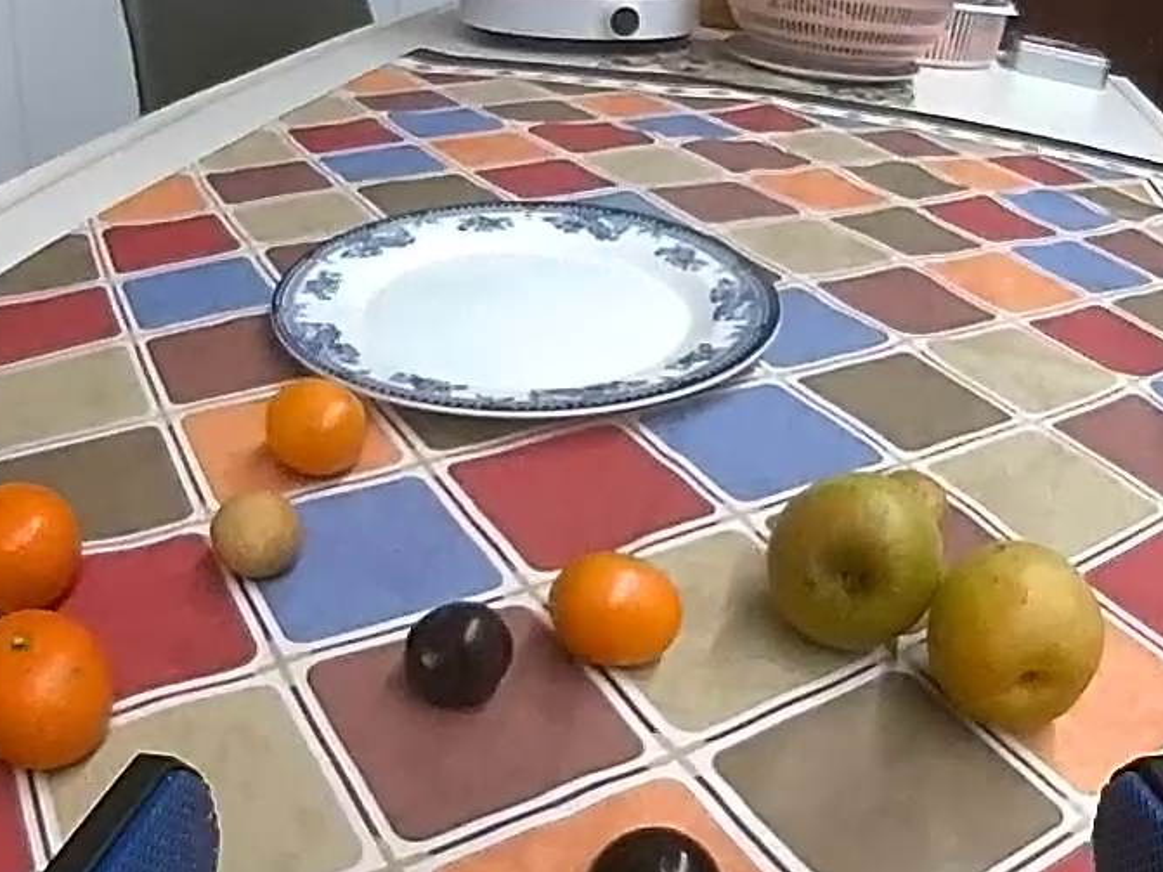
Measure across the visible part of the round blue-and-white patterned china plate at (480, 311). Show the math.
Actual span ~ 21.7 cm
Edge pixels: (272, 320), (776, 301)
Span in the image = sqrt((776 - 272)**2 + (320 - 301)**2) = 504 px
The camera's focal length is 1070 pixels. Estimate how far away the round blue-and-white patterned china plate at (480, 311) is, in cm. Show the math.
Distance from the camera = focal length * actual span / span in the image = 1070 * 21.7 / 504 = 46.1 cm
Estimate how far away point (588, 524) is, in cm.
34.2
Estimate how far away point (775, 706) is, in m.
0.279
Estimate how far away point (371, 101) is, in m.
0.785
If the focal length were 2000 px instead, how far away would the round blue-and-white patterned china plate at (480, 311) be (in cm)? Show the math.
Distance from the camera = focal length * actual span / span in the image = 2000 * 21.7 / 504 = 86.1 cm
